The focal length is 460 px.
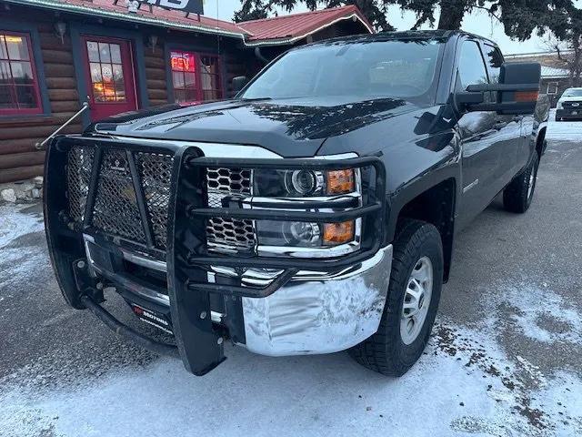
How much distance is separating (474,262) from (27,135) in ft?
23.2

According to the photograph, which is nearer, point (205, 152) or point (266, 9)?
point (205, 152)

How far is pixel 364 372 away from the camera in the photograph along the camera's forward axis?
2.60 meters

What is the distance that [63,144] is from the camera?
237 centimetres

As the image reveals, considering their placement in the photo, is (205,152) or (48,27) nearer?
(205,152)

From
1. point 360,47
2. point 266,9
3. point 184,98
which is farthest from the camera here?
point 266,9

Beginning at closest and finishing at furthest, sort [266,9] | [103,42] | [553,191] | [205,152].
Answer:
[205,152] < [553,191] < [103,42] < [266,9]

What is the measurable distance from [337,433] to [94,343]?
1719mm

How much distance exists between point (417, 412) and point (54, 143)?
230cm

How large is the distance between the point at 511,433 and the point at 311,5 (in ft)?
58.8

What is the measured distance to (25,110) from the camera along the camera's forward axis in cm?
752

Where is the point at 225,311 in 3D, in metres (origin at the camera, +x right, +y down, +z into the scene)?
(-0.28, 0.40, 1.99)

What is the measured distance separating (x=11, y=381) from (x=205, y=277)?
1.57 m

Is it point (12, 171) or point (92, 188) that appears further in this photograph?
point (12, 171)

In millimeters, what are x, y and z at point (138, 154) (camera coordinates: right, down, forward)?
(-664, -280, 2006)

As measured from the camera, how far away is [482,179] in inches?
137

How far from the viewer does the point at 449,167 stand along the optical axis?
2.63m

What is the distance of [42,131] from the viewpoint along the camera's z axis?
7715mm

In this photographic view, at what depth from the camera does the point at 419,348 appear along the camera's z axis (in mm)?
2621

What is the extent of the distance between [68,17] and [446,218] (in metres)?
7.43

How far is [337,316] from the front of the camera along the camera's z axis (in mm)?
1907

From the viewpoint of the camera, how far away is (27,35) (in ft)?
23.9

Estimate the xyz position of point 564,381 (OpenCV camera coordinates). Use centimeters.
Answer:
(147, 87, 248)
